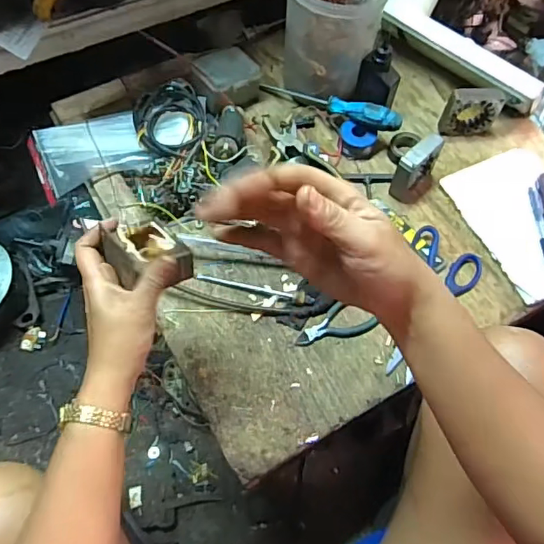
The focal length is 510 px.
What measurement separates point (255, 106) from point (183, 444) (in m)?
0.576

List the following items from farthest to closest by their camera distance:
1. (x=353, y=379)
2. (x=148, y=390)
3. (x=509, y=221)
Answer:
(x=148, y=390)
(x=509, y=221)
(x=353, y=379)

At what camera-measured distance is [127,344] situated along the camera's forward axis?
1.398 feet

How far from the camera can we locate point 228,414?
580 millimetres

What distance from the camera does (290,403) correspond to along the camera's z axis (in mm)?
590

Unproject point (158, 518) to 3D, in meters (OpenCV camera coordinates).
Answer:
(-0.180, 0.391, 0.803)

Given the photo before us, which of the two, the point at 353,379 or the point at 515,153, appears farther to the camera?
the point at 515,153

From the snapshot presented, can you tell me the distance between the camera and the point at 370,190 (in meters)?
0.725

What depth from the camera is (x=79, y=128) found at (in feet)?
2.322

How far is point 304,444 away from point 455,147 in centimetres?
49.4

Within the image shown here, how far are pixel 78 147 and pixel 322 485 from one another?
2.143 ft

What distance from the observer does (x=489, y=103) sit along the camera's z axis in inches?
28.82

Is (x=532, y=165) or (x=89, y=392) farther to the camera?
(x=532, y=165)

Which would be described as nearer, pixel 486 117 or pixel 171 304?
pixel 171 304

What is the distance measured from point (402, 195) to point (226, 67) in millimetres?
322

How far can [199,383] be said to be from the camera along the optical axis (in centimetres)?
59.5

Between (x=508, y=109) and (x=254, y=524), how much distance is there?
2.551 ft

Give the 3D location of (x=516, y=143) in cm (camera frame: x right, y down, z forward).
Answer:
(37.4, -19.6, 77.2)

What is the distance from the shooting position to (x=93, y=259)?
0.441 meters

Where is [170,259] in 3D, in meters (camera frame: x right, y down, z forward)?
(-0.084, -0.010, 0.417)

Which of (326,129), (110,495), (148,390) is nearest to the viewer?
(110,495)

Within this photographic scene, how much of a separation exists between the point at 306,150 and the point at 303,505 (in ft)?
1.893

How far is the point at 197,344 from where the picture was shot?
616mm
